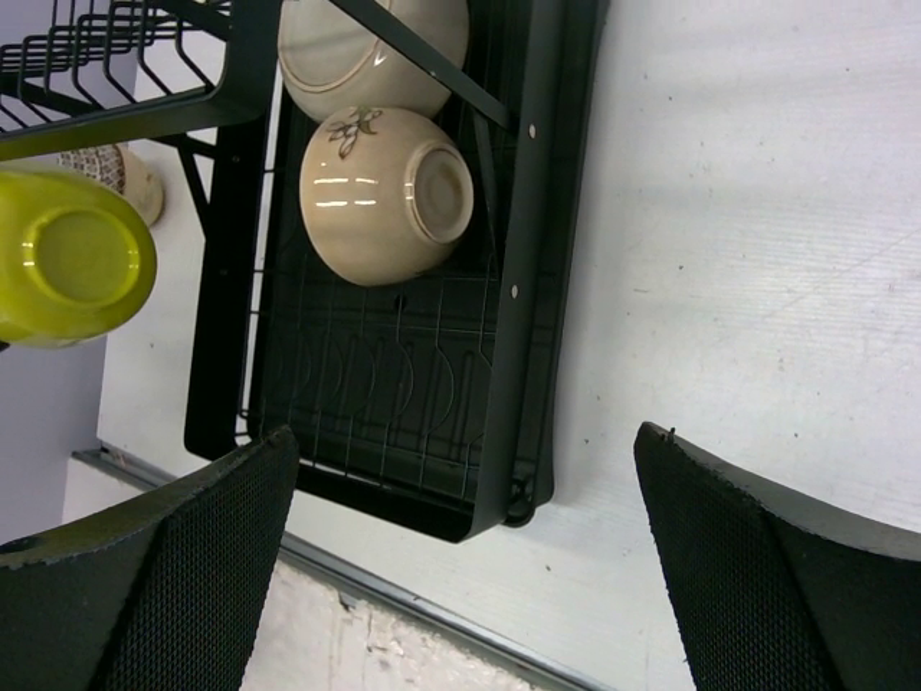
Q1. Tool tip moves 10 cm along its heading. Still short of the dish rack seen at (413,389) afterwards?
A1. Yes.

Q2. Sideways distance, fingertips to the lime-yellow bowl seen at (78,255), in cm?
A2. Left: 22.6 cm.

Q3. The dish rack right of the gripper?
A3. No.

